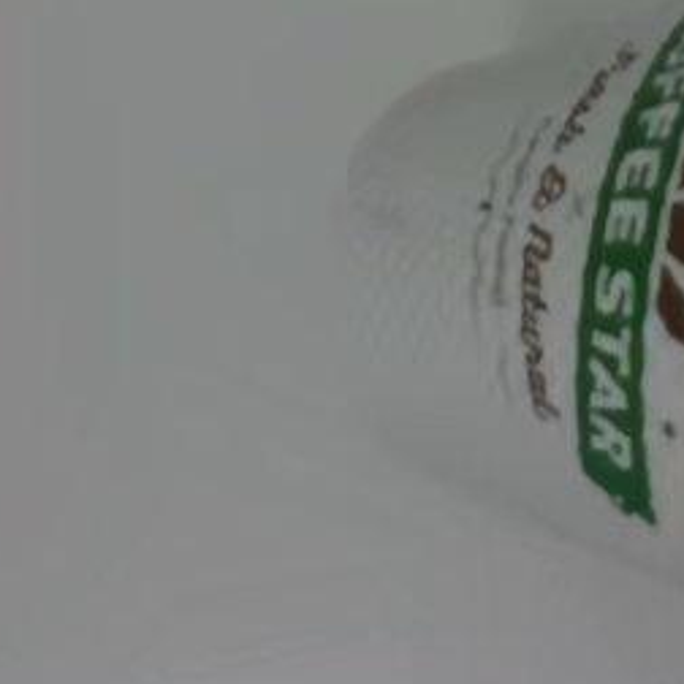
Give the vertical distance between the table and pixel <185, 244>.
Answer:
~0.0 centimetres.
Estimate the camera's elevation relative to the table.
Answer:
~20.5 centimetres.
